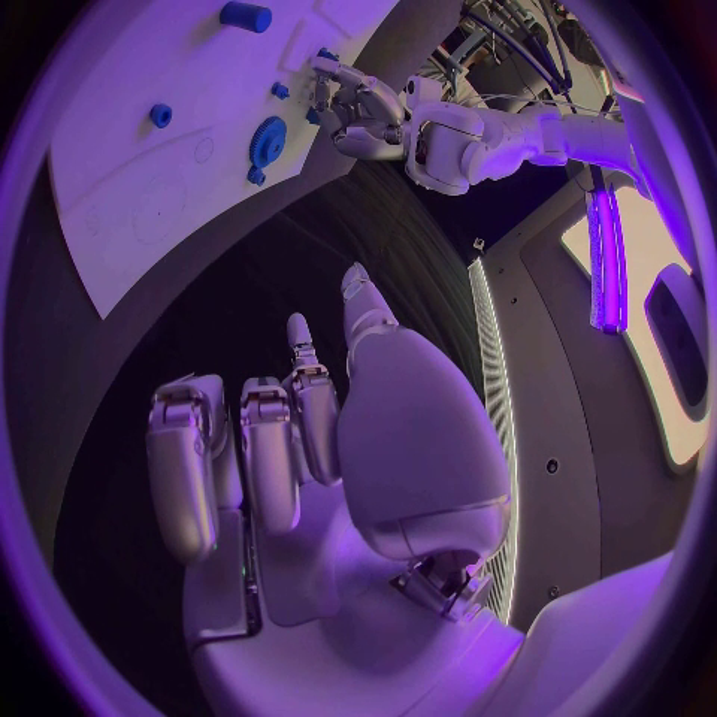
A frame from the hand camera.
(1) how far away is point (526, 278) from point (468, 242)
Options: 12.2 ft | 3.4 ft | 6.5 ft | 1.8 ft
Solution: 3.4 ft
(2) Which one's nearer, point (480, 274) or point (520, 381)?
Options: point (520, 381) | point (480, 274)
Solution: point (520, 381)
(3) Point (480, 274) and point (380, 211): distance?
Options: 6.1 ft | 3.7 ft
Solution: 6.1 ft
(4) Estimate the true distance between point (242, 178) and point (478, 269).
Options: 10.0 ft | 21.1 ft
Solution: 10.0 ft
